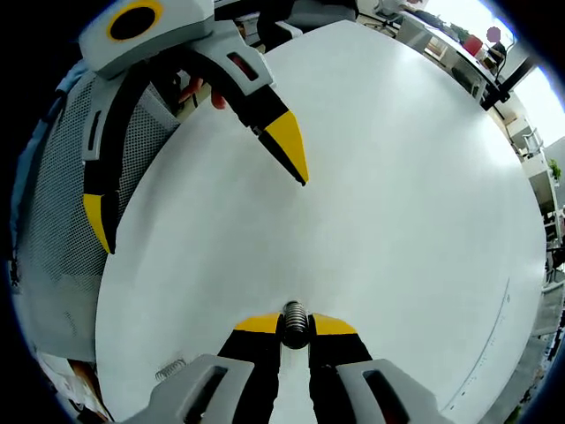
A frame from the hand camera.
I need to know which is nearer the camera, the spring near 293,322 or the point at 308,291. the spring near 293,322
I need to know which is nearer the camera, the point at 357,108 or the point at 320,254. the point at 320,254
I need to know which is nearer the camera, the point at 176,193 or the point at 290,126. the point at 290,126
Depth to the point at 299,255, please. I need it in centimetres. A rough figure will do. 15 centimetres
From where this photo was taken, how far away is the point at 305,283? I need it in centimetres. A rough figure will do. 15 centimetres
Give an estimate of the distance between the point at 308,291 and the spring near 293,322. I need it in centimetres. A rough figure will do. 5 centimetres
